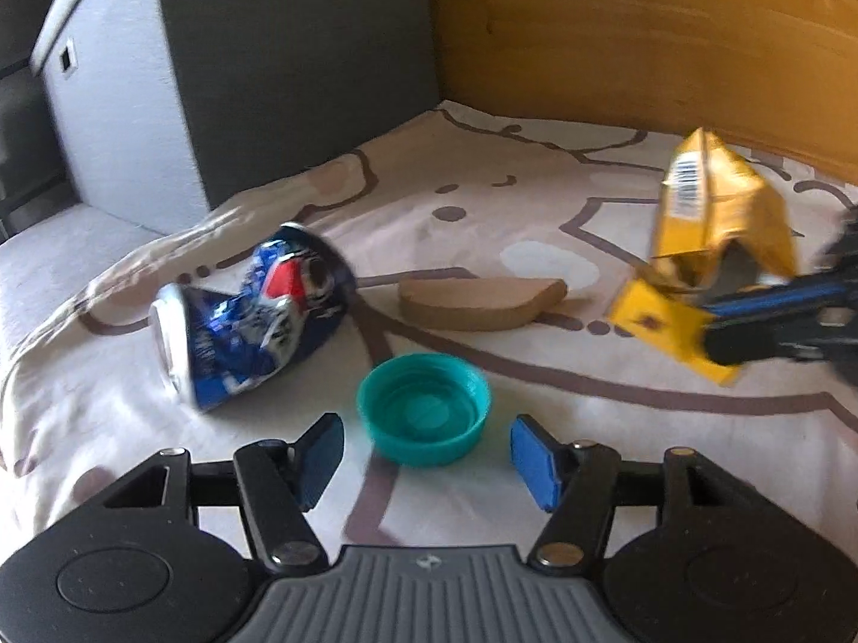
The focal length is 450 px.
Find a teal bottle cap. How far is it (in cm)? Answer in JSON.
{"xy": [422, 408], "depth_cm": 17.2}
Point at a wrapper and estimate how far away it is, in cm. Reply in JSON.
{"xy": [710, 241], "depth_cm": 12.5}
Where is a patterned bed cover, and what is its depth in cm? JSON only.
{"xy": [626, 414], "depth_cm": 16.5}
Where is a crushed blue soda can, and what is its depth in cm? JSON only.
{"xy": [255, 325], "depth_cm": 18.0}
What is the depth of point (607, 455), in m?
0.093
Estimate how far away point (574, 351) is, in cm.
19.9
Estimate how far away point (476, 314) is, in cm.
21.6
